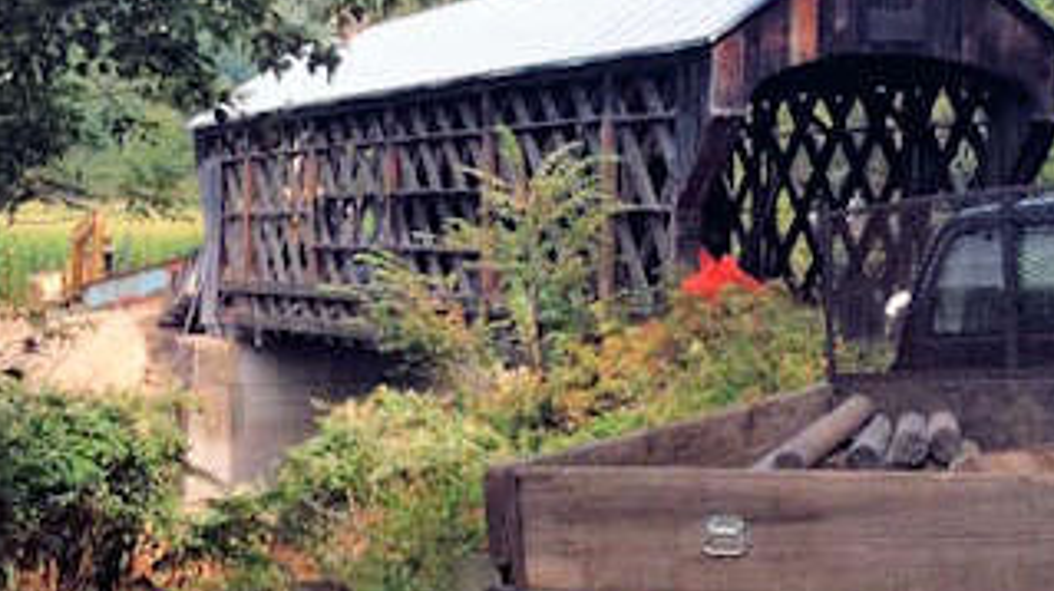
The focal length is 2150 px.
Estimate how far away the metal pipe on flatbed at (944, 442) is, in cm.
686.5
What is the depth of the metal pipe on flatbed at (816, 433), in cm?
701.2
